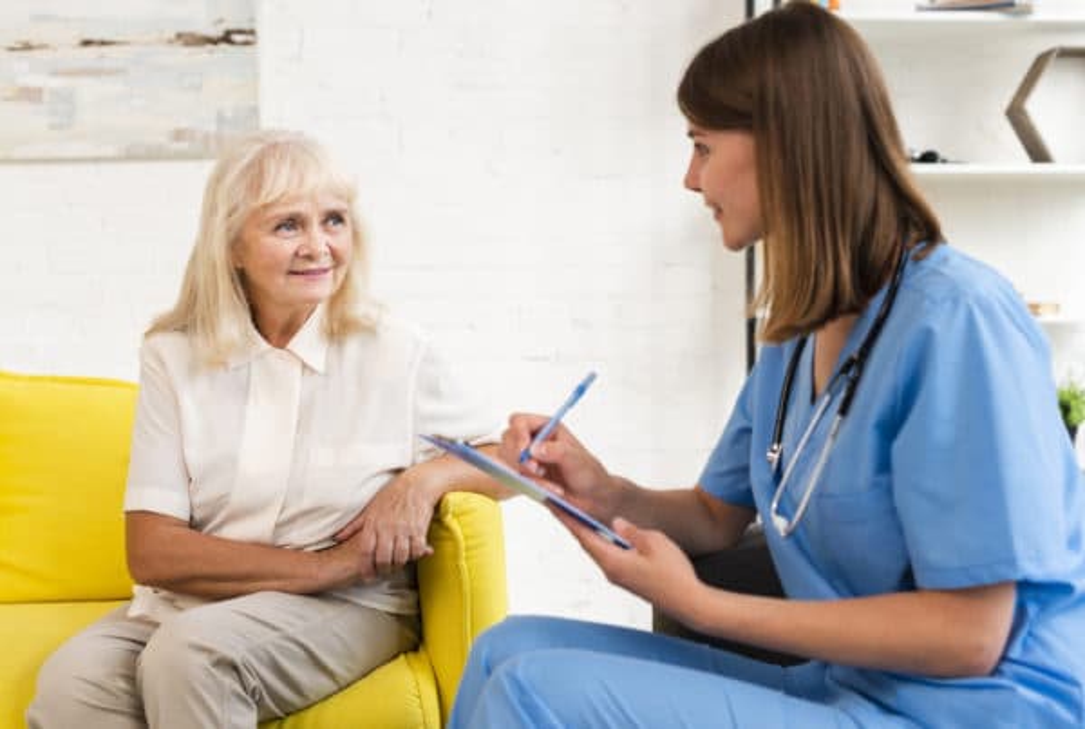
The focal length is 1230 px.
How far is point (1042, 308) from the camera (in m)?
2.824
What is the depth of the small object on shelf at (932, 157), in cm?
279.7
